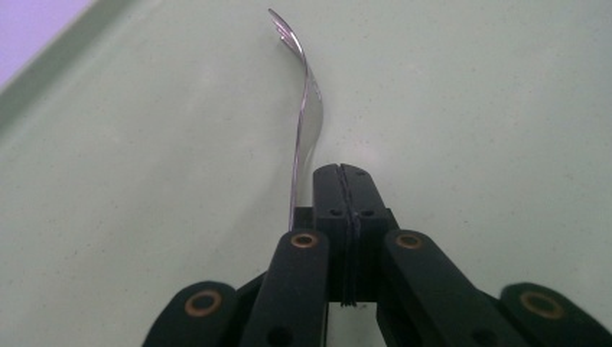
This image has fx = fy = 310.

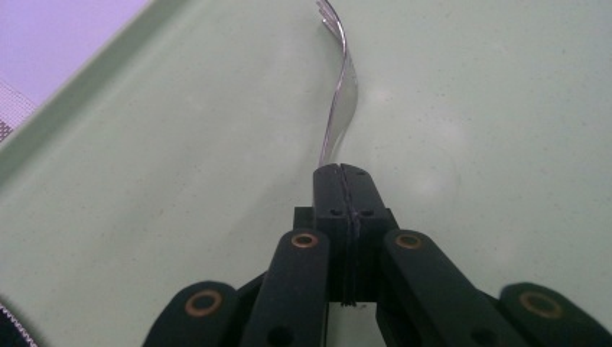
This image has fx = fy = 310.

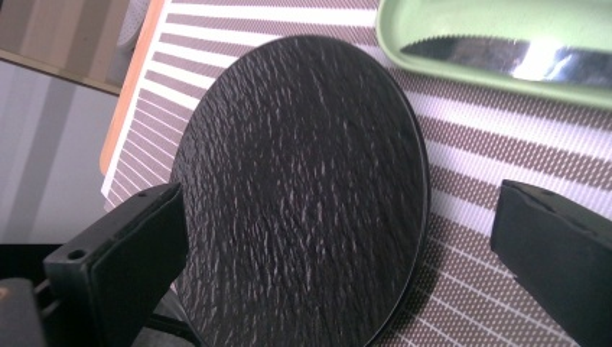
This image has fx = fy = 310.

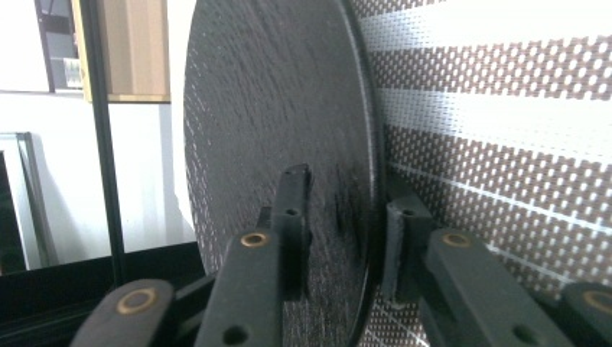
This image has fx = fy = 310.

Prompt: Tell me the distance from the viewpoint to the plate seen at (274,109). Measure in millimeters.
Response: Approx. 135 millimetres

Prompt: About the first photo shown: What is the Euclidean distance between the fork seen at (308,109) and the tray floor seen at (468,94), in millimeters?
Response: Approx. 70 millimetres

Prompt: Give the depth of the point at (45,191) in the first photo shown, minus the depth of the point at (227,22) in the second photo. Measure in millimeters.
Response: -24 millimetres

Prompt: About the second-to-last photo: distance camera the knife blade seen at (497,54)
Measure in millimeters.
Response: Approx. 146 millimetres

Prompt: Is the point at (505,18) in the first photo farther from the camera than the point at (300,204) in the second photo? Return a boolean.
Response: True

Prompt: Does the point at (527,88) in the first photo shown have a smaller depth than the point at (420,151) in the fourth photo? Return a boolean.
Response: False

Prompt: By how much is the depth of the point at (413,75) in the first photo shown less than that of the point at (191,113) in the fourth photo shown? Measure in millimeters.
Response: 88 millimetres

